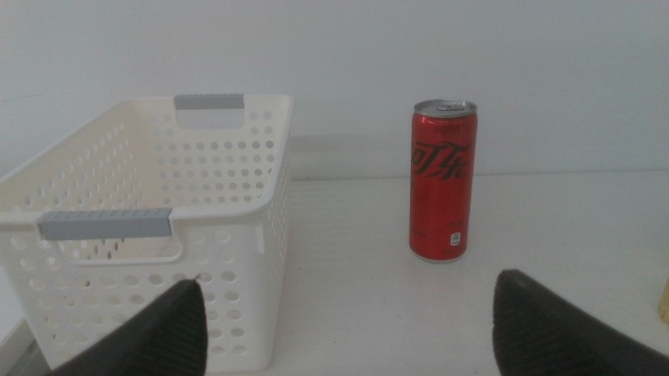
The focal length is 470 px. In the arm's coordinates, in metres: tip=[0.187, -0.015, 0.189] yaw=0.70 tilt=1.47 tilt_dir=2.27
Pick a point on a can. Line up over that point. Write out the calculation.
Can: at (442, 180)
Spot straight below the gripper: below the image
Gap right in the image ≈ 0.091 m
Gap up in the image ≈ 0.270 m
Image right, in the arm's axes = (cos(yaw), sin(yaw)) = (cos(0.70), sin(0.70)) = (0.765, 0.644)
Image up, in the arm's axes = (-sin(yaw), cos(yaw)) = (-0.644, 0.765)
Move = gap right × image right + gap up × image up = 0.091 × (0.765, 0.644) + 0.270 × (-0.644, 0.765) = (-0.104, 0.265) m
Goal = tip + move = (0.187, -0.015) + (-0.104, 0.265) = (0.083, 0.250) m
Length of the move = √((-0.104)² + 0.265²) = 0.285 m
Already lined up (within 0.02 m)? 0.285 ≥ 0.02, so no
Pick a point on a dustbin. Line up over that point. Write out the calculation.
Dustbin: at (157, 230)
Spot straight below the gripper: below the image
Gap right in the image ≈ -0.101 m
Gap up in the image ≈ 0.133 m
Image right, in the arm's axes = (cos(yaw), sin(yaw)) = (cos(0.70), sin(0.70)) = (0.765, 0.644)
Image up, in the arm's axes = (-sin(yaw), cos(yaw)) = (-0.644, 0.765)
Move = gap right × image right + gap up × image up = -0.101 × (0.765, 0.644) + 0.133 × (-0.644, 0.765) = (-0.163, 0.037) m
Goal = tip + move = (0.187, -0.015) + (-0.163, 0.037) = (0.024, 0.022) m
Length of the move = √((-0.163)² + 0.037²) = 0.167 m
Already lined up (within 0.02 m)? 0.167 ≥ 0.02, so no
